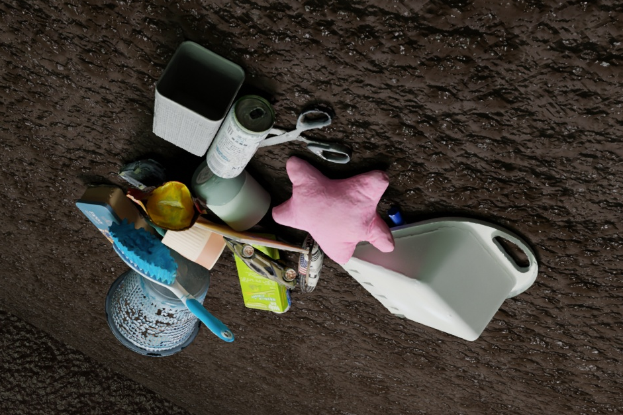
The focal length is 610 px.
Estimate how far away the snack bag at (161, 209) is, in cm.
98.6
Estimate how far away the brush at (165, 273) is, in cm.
117.8
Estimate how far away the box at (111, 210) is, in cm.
123.9
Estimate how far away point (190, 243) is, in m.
1.113
